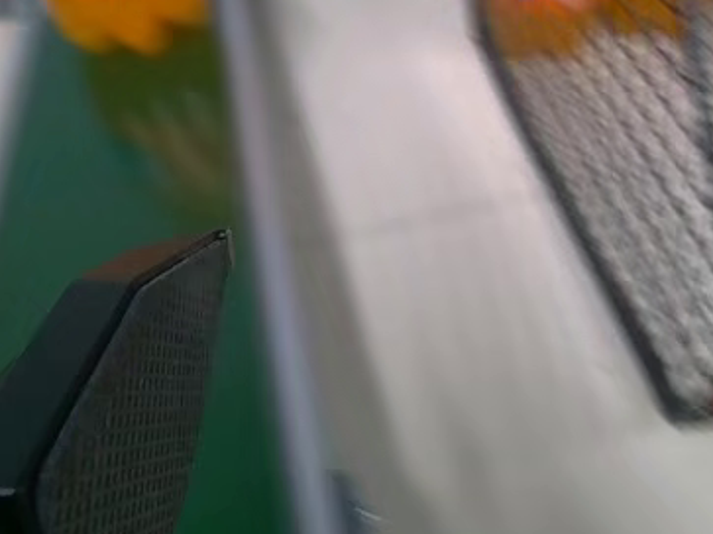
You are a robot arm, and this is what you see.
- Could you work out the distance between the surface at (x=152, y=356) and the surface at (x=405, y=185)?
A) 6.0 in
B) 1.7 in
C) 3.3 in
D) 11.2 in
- D
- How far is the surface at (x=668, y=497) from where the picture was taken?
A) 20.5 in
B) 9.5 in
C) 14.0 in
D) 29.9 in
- B
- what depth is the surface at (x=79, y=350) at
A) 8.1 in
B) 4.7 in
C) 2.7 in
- C
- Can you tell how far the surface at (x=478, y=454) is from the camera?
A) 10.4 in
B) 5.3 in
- A
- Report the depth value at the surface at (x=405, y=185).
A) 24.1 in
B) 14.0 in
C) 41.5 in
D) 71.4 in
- B
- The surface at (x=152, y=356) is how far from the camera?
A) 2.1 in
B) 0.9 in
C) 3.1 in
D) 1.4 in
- C
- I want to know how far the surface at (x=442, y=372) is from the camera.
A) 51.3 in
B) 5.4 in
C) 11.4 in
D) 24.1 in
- C
